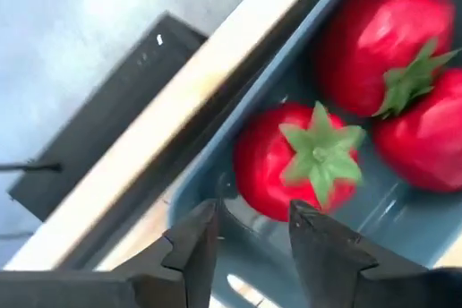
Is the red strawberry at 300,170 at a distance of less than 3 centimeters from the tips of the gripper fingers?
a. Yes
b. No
b. No
